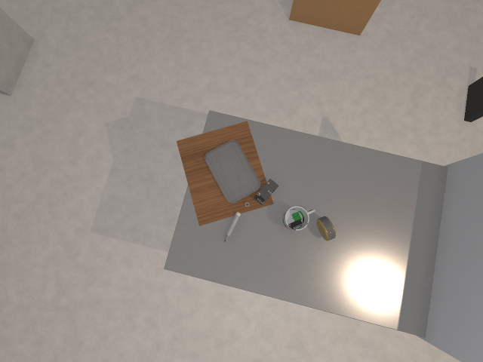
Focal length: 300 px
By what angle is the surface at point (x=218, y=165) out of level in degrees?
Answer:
0 deg.
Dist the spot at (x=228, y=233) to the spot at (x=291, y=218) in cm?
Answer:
24.4 centimetres.
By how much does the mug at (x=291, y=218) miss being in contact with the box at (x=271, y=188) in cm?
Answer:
8.1 centimetres.
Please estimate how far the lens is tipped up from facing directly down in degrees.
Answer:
10 deg.
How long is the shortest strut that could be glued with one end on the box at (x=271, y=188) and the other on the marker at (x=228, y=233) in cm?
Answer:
7.8 centimetres.
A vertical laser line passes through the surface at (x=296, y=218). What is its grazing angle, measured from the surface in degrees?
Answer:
89 deg.
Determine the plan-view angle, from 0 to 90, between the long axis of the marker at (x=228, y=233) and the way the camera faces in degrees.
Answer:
26 deg.
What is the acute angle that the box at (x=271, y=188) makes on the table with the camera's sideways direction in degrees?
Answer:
49 deg.
